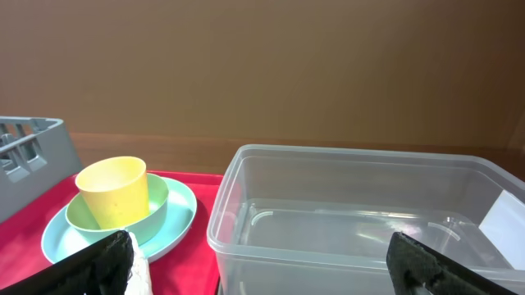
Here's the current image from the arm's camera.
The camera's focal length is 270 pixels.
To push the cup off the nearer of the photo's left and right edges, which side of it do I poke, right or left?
right

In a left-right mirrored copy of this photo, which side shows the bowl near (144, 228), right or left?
right

